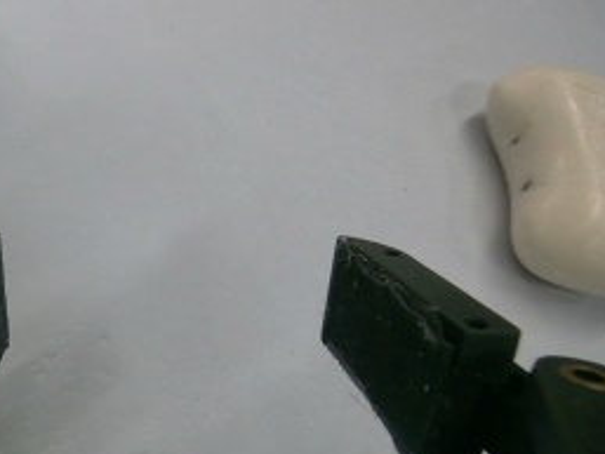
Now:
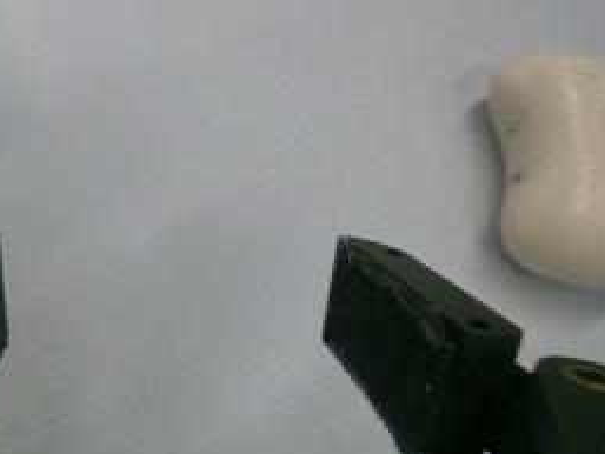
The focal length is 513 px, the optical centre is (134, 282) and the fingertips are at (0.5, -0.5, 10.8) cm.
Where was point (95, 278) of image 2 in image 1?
[99, 276]
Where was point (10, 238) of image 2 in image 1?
[8, 237]
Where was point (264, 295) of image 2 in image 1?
[278, 298]
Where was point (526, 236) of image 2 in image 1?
[543, 242]
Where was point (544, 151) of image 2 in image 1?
[553, 160]
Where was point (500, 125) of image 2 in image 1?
[499, 138]
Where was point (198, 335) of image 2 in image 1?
[209, 340]
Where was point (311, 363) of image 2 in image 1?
[318, 371]
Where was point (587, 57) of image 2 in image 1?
[582, 74]
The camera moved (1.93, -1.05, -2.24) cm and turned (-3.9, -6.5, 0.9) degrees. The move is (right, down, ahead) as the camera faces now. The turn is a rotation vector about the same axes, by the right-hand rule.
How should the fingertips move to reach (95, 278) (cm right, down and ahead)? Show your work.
Match in image 1: (99, 276)
Lens distortion: small
Corrected for the turn = (99, 276) rotated by (3.9, 6.5, -0.9) degrees = (157, 241)
Shift in x = 157 − 95 = 62 px
Pixels from centre = 157 − 134 = 23 px
Depth = (focal length × move right − pixels from centre × move ahead) ÷ shift = (513 × 1.93 − 23 × (-2.24)) ÷ 62 = (990.09 − (-51.52)) ÷ 62 = 1041.61 ÷ 62 = 16.8 cm
Right of the camera = (x − centre x) × depth ÷ focal length = (95 − 134) × 16.8 ÷ 513 = -1.3 cm
Down from the camera = (y − centre y) × depth ÷ focal length = (278 − 282) × 16.8 ÷ 513 = -0.1 cm
Offset = (right, down, depth) − fingertips = (-1.3, -0.1, 16.8) − (0.5, -0.5, 10.8) = (-1.8, 0.4, 6.0) cm
Between the fingers? no
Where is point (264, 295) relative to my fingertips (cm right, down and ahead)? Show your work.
Match in image 1: (278, 298)
Lens distortion: small
Corrected for the turn = (278, 298) rotated by (3.9, 6.5, -0.9) degrees = (343, 260)
Shift in x = 343 − 264 = 79 px
Pixels from centre = 343 − 134 = 209 px
Depth = (focal length × move right − pixels from centre × move ahead) ÷ shift = (513 × 1.93 − 209 × (-2.24)) ÷ 79 = (990.09 − (-468.16)) ÷ 79 = 1458.25 ÷ 79 = 18.5 cm
Right of the camera = (x − centre x) × depth ÷ focal length = (264 − 134) × 18.5 ÷ 513 = 4.7 cm
Down from the camera = (y − centre y) × depth ÷ focal length = (295 − 282) × 18.5 ÷ 513 = 0.5 cm
Offset = (right, down, depth) − fingertips = (4.7, 0.5, 18.5) − (0.5, -0.5, 10.8) = (4.2, 1.0, 7.7) cm
Between the fingers? no
